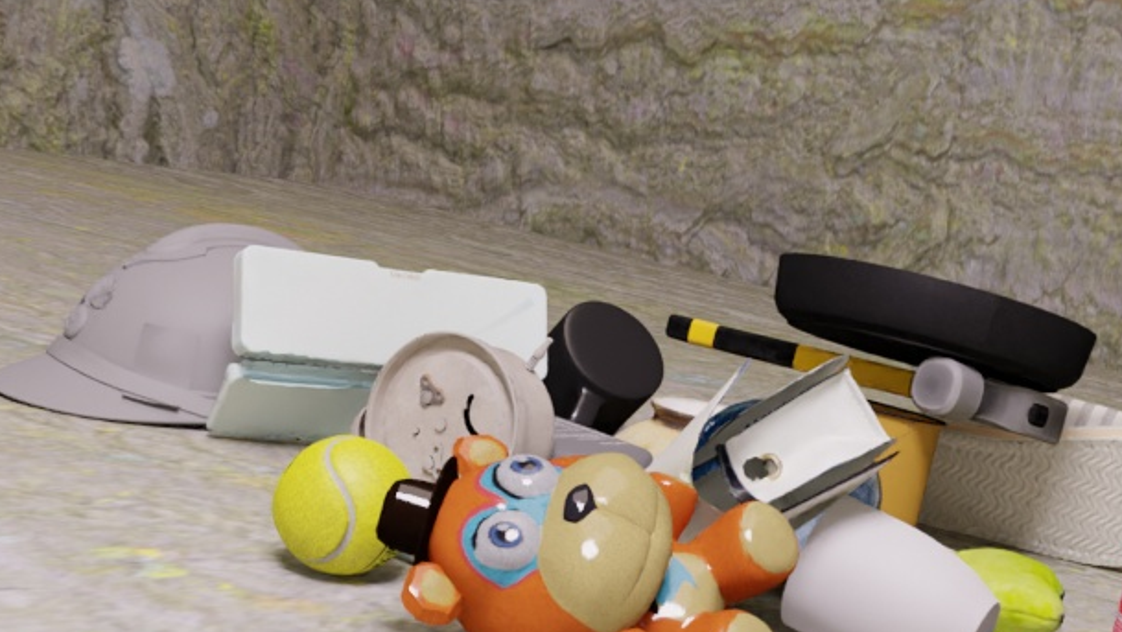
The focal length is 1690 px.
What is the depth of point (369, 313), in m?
1.015
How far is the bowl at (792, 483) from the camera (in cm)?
96.7
